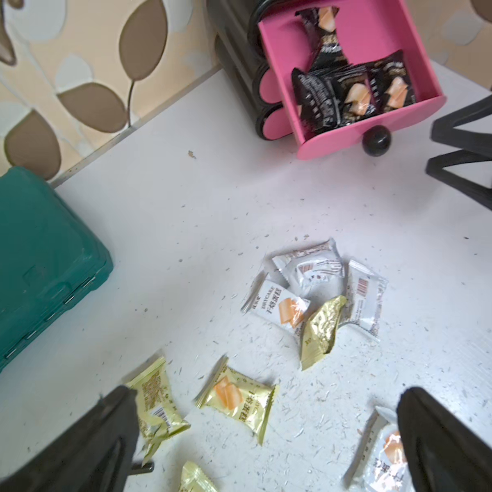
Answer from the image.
Assuming the lens faces south, is the white packet located at <365, 282> east or west of the yellow packet located at <237, 395>? west
To turn away from the black packet located at <390, 77>, should the wrist camera pan right or left? left
If something were placed exactly halfway between the yellow packet located at <237, 395> and the black packet located at <390, 77>, would it appear to the left of the yellow packet located at <237, 395>? no
Which direction, left or right, would the white packet located at <365, 282> travel in this view if relocated to the gripper's other side? left
